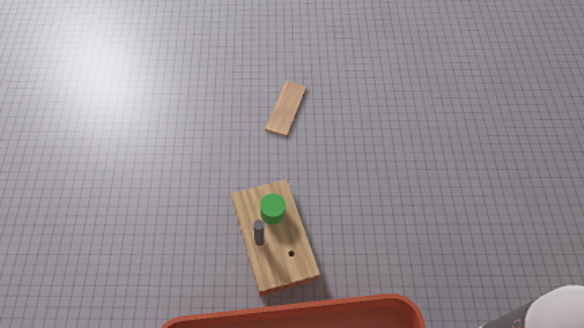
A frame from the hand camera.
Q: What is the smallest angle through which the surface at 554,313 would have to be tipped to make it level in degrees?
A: 67°
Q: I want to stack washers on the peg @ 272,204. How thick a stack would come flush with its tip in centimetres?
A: 1.8 cm
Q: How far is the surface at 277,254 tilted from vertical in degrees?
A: 90°
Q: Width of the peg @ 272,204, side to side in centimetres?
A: 2.2 cm
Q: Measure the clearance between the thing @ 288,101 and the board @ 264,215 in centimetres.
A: 5.5 cm
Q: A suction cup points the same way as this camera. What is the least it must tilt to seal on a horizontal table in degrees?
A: 30°
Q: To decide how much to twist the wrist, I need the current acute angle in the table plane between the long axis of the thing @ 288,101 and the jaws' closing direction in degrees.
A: 67°
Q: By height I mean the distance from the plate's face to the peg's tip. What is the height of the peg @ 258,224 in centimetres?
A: 3.7 cm
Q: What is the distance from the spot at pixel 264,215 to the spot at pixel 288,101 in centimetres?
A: 14.4 cm
